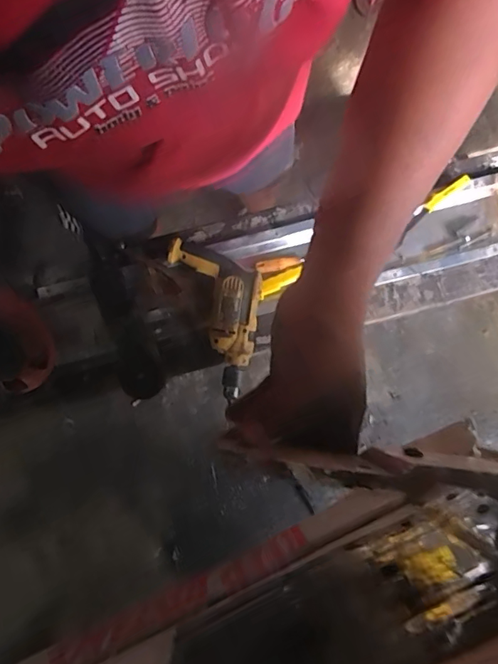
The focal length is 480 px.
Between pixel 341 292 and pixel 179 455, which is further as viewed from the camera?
pixel 179 455

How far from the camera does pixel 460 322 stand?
1.41 m

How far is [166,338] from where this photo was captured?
2.942ft

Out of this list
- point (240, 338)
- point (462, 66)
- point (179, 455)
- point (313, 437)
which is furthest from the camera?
point (179, 455)

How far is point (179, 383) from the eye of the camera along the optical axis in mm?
1357

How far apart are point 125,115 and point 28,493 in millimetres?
1262

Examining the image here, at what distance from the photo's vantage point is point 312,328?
0.36 metres

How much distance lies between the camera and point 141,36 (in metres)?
0.24

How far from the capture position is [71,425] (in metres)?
1.36

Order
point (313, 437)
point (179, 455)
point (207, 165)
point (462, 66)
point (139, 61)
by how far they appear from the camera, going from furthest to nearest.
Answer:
1. point (179, 455)
2. point (207, 165)
3. point (313, 437)
4. point (462, 66)
5. point (139, 61)

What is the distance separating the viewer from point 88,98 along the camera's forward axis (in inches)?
10.65

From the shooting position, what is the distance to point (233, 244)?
0.91 m

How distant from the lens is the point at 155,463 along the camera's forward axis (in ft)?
4.39

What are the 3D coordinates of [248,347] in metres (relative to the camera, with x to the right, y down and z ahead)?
(-0.004, 0.026, 0.861)

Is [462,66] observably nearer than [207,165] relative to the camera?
Yes

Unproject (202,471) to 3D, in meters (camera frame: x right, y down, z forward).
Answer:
(-0.128, 0.376, 1.328)

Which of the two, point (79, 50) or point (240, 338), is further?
point (240, 338)

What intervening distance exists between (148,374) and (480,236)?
68.5cm

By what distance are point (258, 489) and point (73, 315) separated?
0.74 m

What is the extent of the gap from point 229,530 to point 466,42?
122.4cm

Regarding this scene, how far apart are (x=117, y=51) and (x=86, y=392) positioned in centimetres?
74.8

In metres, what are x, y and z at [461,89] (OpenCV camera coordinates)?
(0.136, -0.156, 0.312)

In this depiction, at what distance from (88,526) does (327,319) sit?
1177 millimetres
